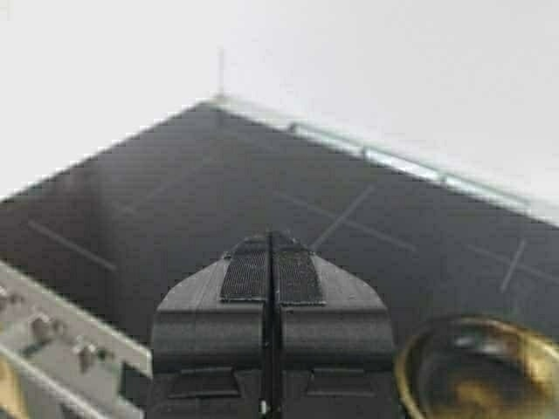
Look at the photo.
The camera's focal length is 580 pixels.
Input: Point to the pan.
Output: (476, 367)
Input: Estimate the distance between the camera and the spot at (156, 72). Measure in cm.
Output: roughly 112.2 cm
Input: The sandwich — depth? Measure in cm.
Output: not in this picture
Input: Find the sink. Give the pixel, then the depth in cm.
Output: not found
